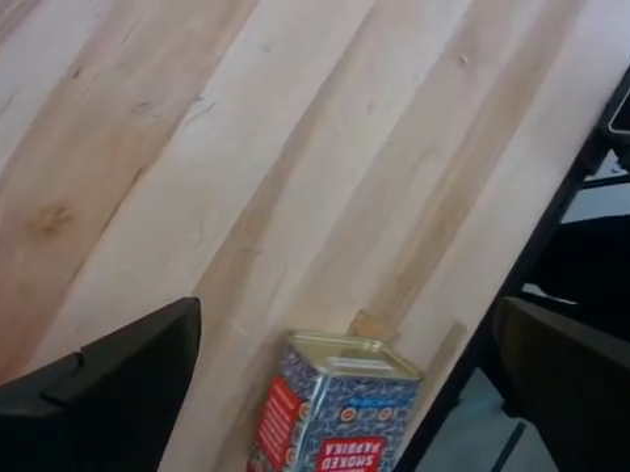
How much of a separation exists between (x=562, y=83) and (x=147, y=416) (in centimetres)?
30.8

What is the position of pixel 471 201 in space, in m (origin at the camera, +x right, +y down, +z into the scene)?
(0.097, -0.021, 0.263)

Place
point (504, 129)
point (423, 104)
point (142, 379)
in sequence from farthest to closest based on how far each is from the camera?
point (504, 129)
point (423, 104)
point (142, 379)

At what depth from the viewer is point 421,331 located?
0.268m

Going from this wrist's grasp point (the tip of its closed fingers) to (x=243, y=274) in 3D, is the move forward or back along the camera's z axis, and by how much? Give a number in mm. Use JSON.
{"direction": "forward", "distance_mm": 95}

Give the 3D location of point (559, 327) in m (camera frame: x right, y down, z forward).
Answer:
(0.050, 0.019, 0.086)

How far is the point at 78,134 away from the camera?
161 millimetres

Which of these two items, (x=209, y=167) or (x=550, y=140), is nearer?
(x=209, y=167)

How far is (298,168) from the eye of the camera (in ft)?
0.675

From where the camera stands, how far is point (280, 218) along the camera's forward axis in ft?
0.679

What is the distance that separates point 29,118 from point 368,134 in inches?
5.78

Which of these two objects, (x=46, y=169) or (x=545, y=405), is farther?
(x=46, y=169)

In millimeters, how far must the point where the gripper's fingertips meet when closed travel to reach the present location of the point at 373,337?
149

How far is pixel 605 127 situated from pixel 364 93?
0.191 meters

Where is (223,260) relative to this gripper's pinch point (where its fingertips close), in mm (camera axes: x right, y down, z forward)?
(-52, -9, 89)

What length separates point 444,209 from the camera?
25.4 centimetres

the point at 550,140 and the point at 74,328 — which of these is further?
the point at 550,140

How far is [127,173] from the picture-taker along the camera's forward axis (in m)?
0.172

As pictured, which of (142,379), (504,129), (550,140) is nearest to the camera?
(142,379)

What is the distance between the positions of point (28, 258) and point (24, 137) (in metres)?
0.046

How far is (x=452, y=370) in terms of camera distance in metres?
0.290

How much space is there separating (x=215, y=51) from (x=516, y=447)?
202.1cm

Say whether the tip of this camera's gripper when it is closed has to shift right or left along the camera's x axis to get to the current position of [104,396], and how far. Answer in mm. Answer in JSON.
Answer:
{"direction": "left", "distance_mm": 42}

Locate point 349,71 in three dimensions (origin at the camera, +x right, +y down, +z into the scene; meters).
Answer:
(0.017, -0.080, 0.207)

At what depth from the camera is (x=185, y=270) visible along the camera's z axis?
0.628 feet

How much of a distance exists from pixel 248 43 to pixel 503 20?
155 millimetres

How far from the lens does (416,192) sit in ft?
0.792
